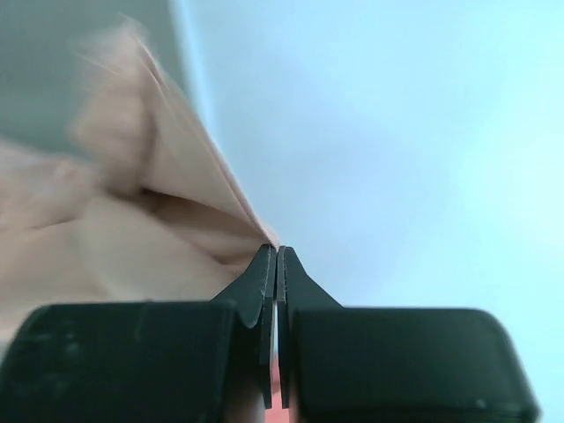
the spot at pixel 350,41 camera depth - 43.2 centimeters
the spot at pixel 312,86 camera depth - 47.3 centimeters
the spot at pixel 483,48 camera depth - 35.8 centimeters
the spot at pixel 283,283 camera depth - 9.8 centimeters
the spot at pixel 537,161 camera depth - 35.2 centimeters
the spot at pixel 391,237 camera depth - 45.1 centimeters
